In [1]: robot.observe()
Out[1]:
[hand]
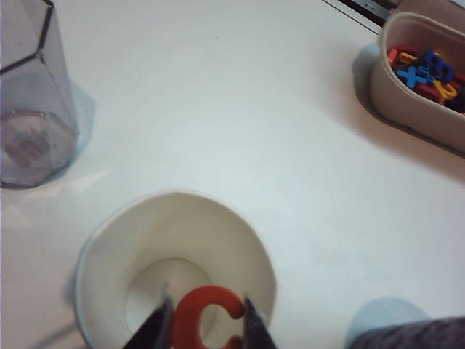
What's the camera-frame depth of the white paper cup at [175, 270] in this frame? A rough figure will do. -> 20 centimetres
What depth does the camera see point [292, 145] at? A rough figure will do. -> 27 centimetres
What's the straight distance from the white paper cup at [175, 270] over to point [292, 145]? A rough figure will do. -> 14 centimetres
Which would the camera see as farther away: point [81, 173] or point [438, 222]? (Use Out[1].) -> point [438, 222]
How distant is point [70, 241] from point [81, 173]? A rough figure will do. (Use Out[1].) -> 5 centimetres
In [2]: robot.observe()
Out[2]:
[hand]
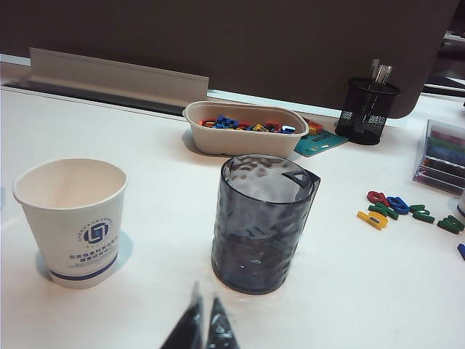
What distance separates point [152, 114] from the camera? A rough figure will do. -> 59 centimetres
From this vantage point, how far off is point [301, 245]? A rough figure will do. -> 34 centimetres
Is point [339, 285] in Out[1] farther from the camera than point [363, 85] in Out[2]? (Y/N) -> N
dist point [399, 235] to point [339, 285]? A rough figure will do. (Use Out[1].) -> 7 centimetres
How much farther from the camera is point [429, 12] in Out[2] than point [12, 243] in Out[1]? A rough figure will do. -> 38 centimetres
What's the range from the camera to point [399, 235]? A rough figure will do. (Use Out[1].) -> 25 centimetres
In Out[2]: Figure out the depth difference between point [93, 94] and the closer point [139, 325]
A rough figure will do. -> 40 centimetres
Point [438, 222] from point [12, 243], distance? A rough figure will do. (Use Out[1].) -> 30 centimetres
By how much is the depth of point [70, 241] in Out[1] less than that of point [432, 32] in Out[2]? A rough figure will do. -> 39 centimetres
